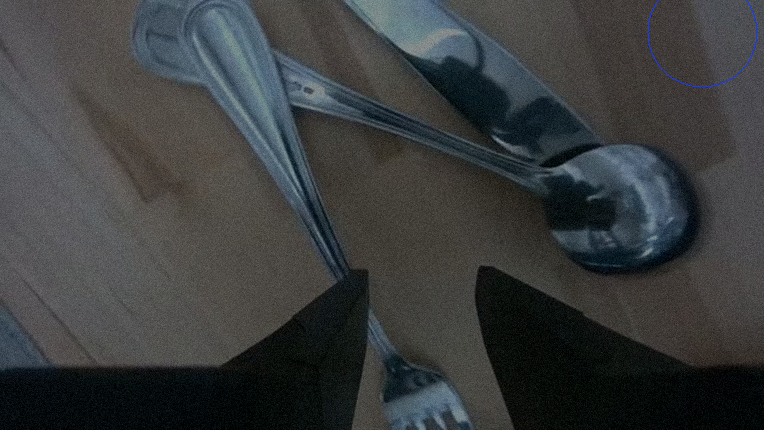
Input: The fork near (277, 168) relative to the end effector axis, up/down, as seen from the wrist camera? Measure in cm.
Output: 2.9 cm up
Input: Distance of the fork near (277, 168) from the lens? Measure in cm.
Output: about 11.6 cm
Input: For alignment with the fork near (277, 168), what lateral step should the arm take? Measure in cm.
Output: 4.2 cm left
